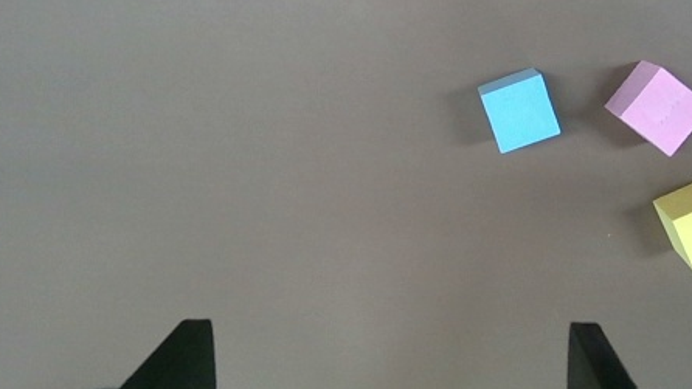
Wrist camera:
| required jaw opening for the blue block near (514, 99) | 2.3 inches |
